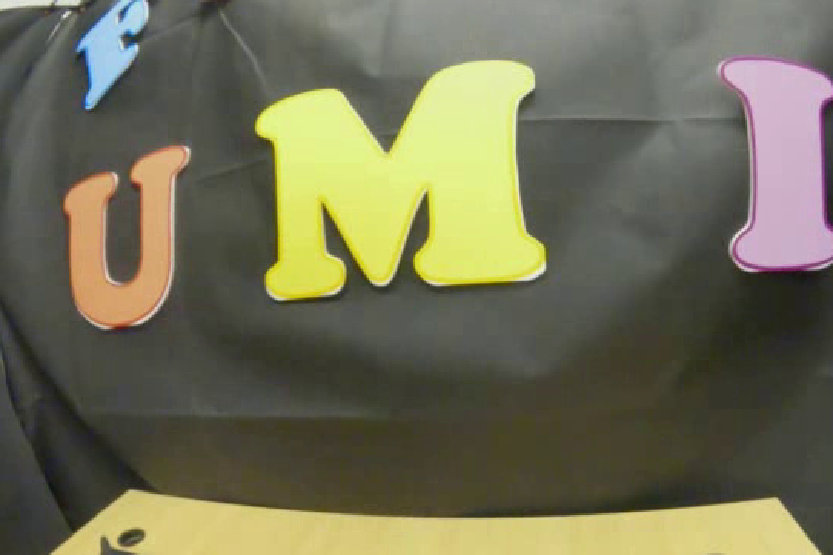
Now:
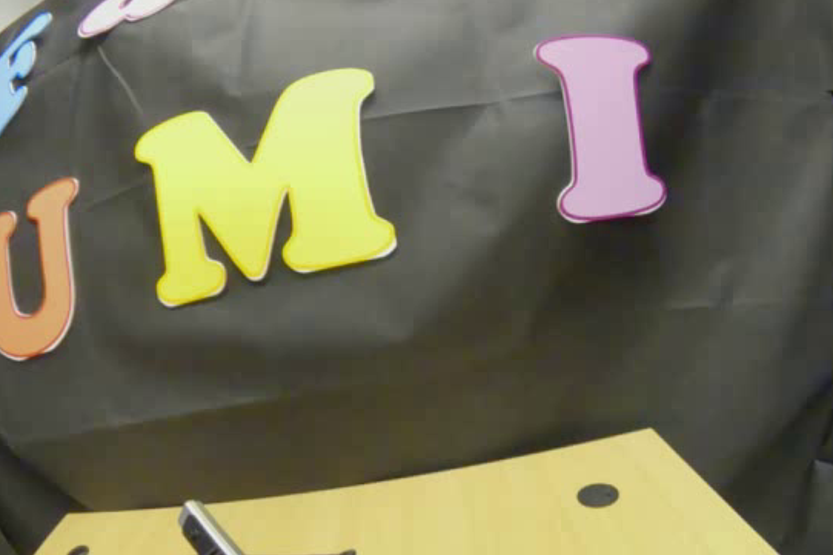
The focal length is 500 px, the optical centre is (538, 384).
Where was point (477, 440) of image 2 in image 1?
[598, 488]
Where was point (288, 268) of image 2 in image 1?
[418, 277]
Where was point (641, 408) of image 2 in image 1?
[774, 477]
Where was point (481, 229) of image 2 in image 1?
[642, 264]
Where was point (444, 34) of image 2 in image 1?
[613, 38]
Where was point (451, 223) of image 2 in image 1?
[608, 253]
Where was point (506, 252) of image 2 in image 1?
[666, 294]
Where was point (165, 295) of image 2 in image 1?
[274, 287]
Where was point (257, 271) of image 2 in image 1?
[382, 275]
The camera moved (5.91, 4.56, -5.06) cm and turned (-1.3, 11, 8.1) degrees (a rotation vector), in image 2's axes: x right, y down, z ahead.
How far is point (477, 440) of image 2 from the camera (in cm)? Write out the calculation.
Match in image 1: (598, 488)
Lens distortion: too large to triangulate
Depth: about 67.7 cm
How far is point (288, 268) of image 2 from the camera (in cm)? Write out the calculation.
Match in image 1: (418, 277)
Lens distortion: too large to triangulate
Depth: about 58.1 cm
